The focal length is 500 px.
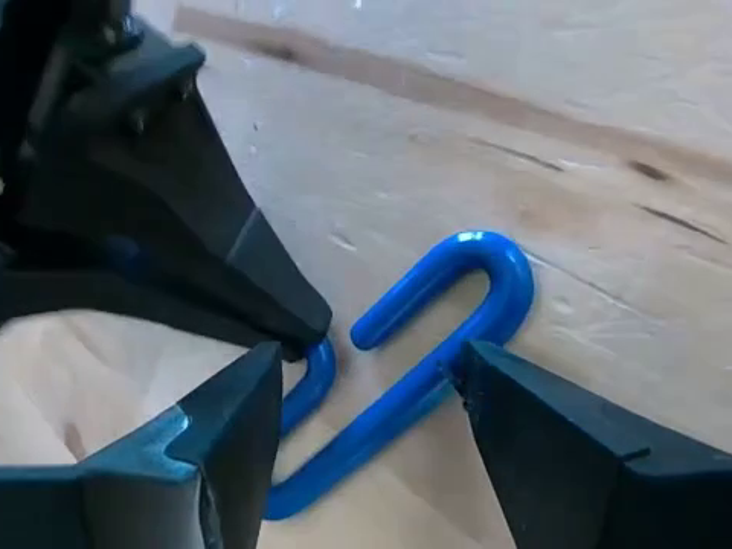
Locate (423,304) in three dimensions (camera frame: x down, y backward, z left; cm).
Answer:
(0.7, -12.4, -1.4)

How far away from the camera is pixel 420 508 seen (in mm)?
122

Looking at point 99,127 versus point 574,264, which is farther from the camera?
point 574,264

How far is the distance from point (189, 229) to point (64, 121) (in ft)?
0.102

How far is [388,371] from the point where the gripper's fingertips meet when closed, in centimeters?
2.1

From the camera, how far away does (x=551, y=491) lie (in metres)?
0.073

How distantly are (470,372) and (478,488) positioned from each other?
0.111 feet

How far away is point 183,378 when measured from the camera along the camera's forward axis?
169 mm

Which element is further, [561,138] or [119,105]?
[561,138]

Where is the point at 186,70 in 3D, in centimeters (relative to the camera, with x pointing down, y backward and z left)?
(-4.5, -10.6, 4.0)

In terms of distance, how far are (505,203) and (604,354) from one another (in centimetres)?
3.9

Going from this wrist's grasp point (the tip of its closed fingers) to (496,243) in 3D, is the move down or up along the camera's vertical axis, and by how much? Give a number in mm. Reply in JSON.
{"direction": "up", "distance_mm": 26}

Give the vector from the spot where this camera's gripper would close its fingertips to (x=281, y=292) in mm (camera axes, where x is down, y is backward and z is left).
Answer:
(-14, -13, 24)

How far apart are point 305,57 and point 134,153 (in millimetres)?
76

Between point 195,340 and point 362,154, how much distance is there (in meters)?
0.086

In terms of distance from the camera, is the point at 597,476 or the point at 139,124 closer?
the point at 597,476

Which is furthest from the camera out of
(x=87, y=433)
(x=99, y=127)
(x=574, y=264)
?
(x=87, y=433)

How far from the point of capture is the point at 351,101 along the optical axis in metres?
0.141

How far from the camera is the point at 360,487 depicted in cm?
13.1

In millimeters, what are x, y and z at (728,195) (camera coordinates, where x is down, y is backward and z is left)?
(-15, -96, -67)

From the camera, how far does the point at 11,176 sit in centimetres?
9.5

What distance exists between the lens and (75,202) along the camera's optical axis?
9.1 cm

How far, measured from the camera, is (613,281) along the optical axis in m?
0.105

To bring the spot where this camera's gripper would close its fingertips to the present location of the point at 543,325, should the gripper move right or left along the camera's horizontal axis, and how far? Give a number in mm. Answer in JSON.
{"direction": "right", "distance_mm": 36}

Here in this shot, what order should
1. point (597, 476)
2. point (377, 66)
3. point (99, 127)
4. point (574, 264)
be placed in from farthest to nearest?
1. point (377, 66)
2. point (574, 264)
3. point (99, 127)
4. point (597, 476)

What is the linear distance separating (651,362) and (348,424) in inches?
2.88

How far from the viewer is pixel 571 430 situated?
6.8 cm
